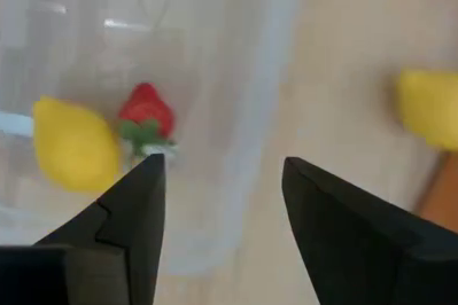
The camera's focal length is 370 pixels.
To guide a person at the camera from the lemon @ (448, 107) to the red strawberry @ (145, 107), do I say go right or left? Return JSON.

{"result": "left"}

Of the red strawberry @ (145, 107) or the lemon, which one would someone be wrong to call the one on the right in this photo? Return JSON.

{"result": "the red strawberry"}

